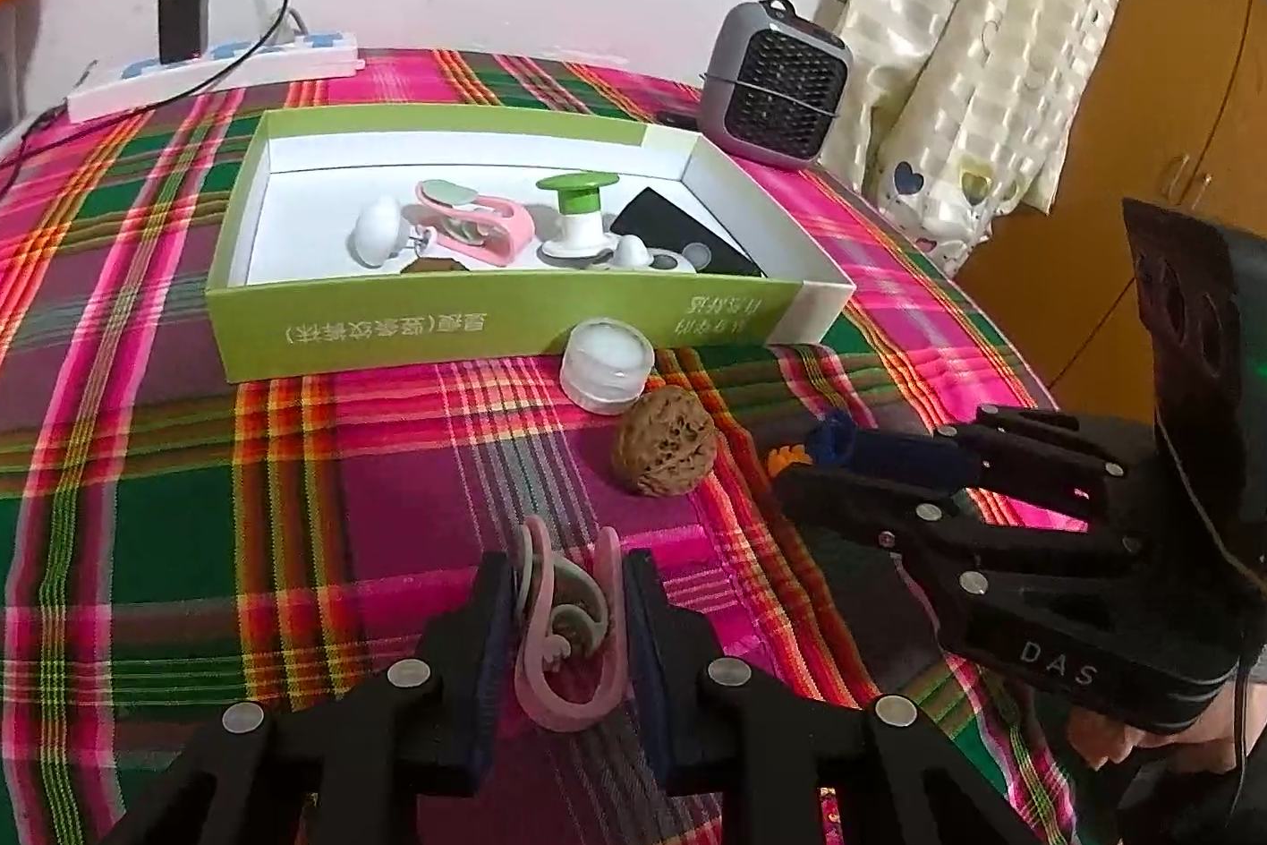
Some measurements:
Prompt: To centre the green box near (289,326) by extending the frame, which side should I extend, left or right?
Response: Left

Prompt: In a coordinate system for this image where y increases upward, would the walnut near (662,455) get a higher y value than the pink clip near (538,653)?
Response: Yes

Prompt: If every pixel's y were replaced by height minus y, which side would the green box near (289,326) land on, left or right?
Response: Left

